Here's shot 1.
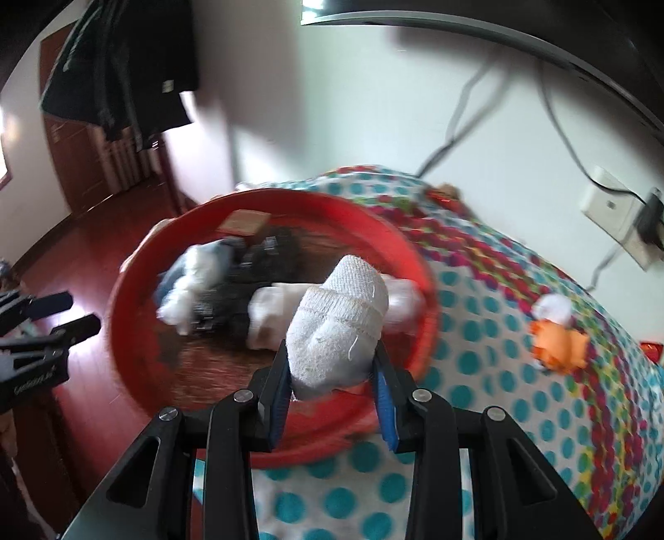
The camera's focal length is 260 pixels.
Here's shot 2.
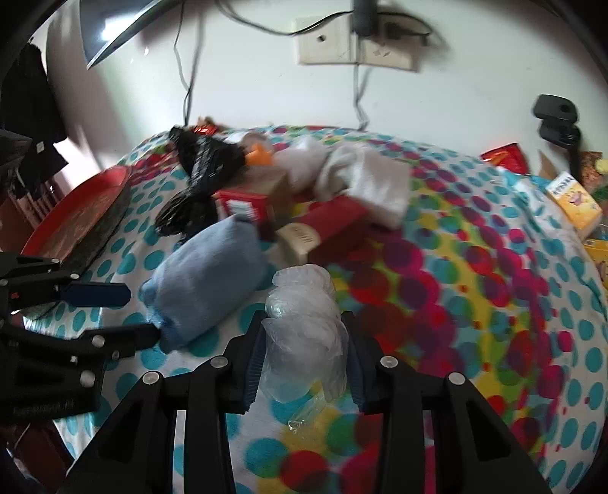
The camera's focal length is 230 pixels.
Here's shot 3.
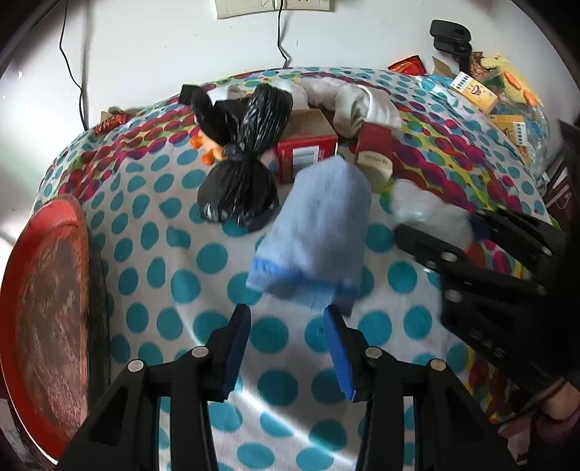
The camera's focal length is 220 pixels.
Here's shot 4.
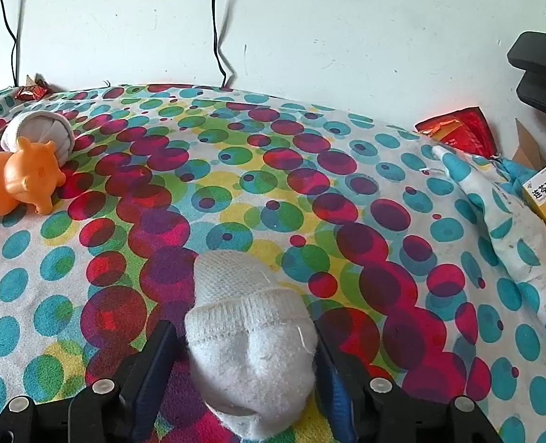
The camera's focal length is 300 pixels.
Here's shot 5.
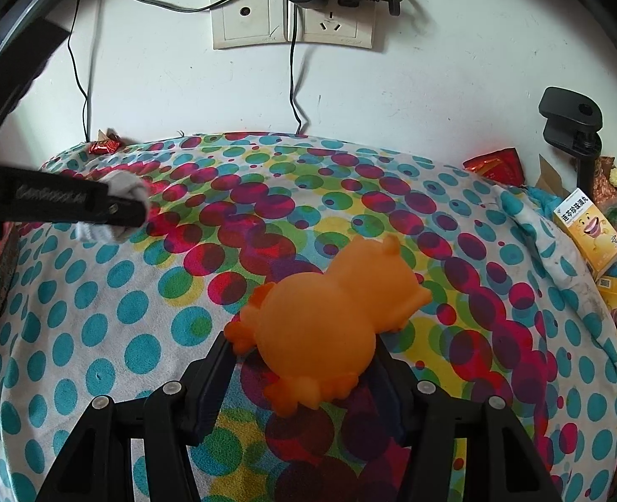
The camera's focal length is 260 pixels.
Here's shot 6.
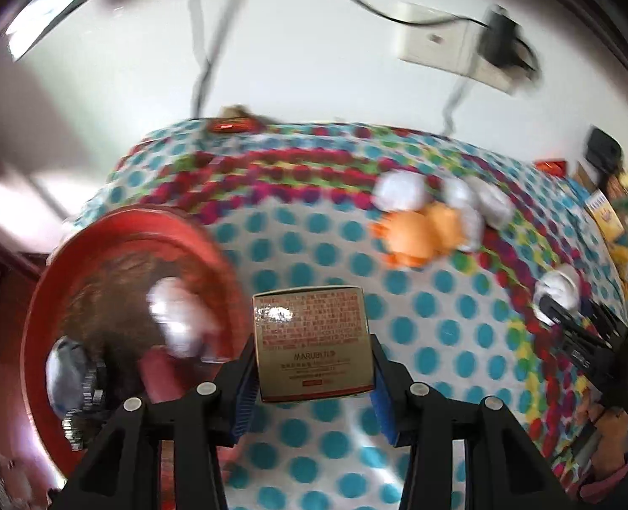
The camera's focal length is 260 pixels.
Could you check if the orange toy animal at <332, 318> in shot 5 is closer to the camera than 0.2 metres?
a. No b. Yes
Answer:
b
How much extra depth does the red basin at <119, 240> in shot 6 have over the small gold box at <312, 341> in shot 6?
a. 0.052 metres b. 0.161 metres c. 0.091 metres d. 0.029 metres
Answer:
b
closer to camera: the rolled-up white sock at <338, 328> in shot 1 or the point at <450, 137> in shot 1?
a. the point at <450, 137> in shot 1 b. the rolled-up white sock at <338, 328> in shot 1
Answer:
b
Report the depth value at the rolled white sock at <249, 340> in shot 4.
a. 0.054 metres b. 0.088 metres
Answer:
b
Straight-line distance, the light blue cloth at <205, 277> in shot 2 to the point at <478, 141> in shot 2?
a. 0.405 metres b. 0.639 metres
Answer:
a
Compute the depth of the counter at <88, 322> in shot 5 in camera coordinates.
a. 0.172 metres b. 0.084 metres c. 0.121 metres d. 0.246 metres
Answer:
c
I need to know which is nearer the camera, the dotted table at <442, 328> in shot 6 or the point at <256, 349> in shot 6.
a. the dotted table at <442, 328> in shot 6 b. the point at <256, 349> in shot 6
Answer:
b
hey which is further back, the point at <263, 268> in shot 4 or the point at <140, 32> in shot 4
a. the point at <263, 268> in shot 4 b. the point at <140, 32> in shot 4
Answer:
b
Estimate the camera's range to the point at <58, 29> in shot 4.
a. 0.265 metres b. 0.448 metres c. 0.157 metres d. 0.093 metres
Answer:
a
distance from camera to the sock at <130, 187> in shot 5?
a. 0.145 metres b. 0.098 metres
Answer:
a
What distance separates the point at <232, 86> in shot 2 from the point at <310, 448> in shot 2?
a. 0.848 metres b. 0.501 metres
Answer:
b
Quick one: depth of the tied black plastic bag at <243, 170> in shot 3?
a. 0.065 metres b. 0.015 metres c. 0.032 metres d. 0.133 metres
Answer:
d
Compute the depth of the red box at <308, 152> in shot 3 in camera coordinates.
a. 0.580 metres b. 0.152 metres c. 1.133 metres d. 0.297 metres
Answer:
b
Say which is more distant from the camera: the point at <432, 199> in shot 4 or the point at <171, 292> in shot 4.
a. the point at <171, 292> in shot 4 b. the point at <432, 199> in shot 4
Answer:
b
